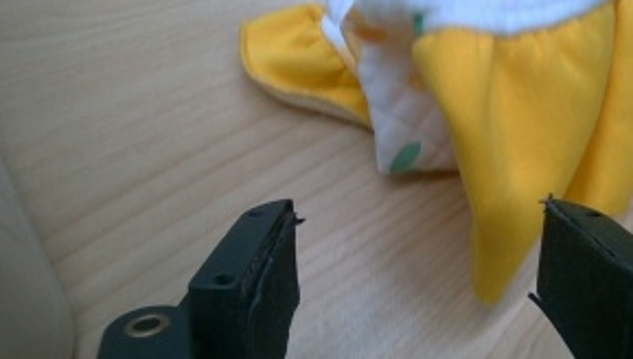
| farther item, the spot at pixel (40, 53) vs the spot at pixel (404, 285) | The spot at pixel (40, 53). |
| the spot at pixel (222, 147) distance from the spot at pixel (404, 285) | 8 centimeters. |
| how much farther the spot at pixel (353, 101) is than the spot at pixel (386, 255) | 3 centimeters. |
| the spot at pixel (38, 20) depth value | 22 centimeters. |
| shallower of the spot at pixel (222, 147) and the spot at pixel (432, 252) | The spot at pixel (432, 252). |
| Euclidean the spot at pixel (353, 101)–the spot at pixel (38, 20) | 14 centimeters. |
